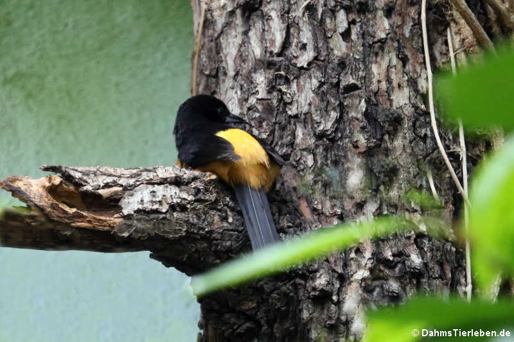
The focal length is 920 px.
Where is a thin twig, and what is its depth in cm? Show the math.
Position in the image: (464, 180)
Endpoints: (448, 26), (469, 299)
Span in pixels = sqrt((469 - 448)^2 + (299 - 26)^2) = 274 px
Actual span: about 28.3 cm
Depth = focal length * actual span / span in pixels = 920 * 28.3 / 274 = 95.0 cm
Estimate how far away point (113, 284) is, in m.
1.335
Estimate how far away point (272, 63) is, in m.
1.012
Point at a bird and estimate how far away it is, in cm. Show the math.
Position in the image: (230, 160)
Endpoints: (188, 99), (278, 240)
Span in pixels = sqrt((278 - 188)^2 + (240 - 99)^2) = 167 px
Actual span: about 17.7 cm
Depth = focal length * actual span / span in pixels = 920 * 17.7 / 167 = 97.5 cm
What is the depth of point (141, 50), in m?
1.411
